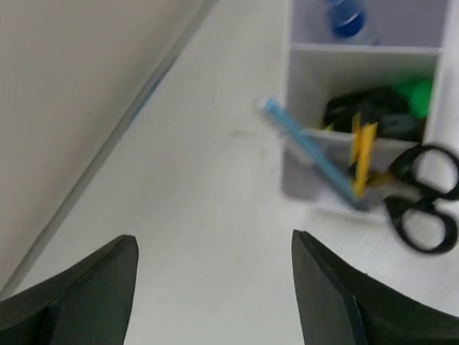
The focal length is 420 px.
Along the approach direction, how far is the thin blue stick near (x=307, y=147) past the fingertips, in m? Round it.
About 0.12 m.
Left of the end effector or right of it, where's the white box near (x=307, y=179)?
Right.
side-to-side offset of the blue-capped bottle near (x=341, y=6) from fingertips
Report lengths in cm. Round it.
Right: 7 cm.
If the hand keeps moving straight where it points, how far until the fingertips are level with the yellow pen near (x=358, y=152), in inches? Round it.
About 4 in.
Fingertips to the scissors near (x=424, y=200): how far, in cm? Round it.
About 15 cm.
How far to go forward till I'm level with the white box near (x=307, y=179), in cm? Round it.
About 12 cm.
